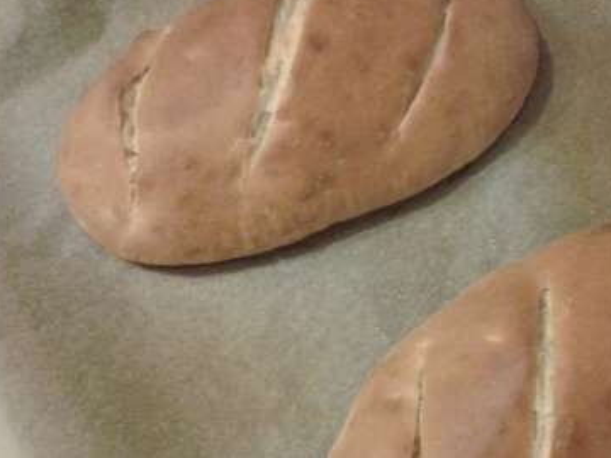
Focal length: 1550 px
The surface at x=253, y=75 is at a depth of 746 mm.
The depth of the baked bread crust at x=299, y=106 is 742 mm.
The surface at x=603, y=290 has a depth from the camera of 690 mm.
The surface at x=309, y=189 appears at a camera distance of 738 mm.
The image puts the surface at x=387, y=29 at a depth of 765 mm.
The surface at x=253, y=75 and the baked bread crust at x=299, y=106 are 27 mm apart.
